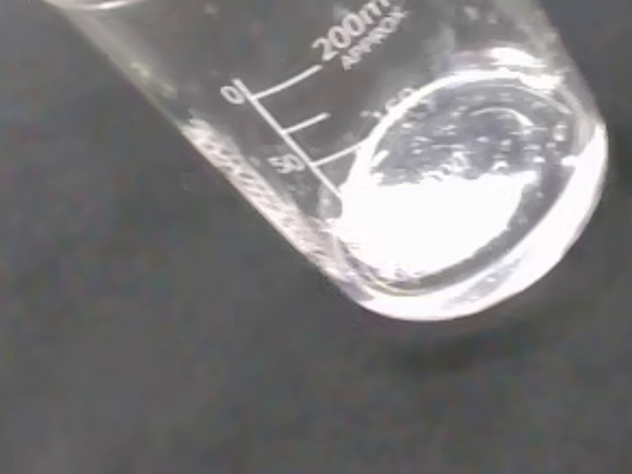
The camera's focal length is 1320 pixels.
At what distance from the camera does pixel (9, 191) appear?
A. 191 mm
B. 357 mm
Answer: B
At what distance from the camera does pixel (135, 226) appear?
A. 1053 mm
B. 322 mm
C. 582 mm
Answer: B
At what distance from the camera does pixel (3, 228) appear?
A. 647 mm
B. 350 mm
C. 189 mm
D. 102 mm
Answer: B
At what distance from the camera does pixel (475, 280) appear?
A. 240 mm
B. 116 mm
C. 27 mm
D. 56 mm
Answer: A
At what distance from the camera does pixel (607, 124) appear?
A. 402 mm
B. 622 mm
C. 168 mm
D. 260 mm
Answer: D
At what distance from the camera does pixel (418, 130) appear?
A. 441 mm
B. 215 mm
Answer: B
